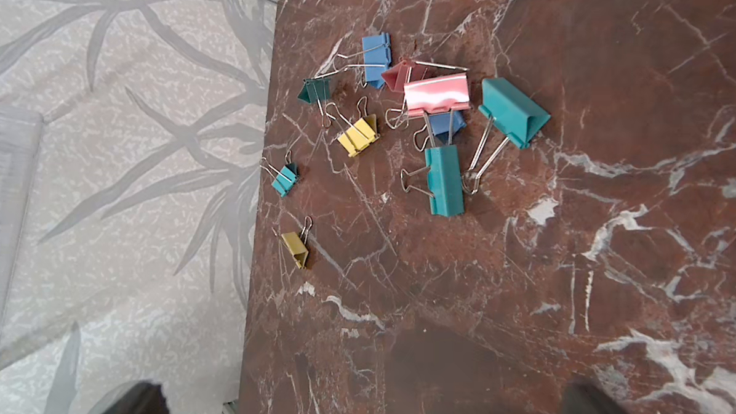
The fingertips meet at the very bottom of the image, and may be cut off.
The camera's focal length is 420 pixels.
The pink clip located at (438, 94): how far in front of the fingers, along the direction the hand points? Round it. Answer: 26 cm
How far must the arm move sideways so the gripper is aligned with the pink clip located at (438, 94)? Round it. Answer: right 6 cm
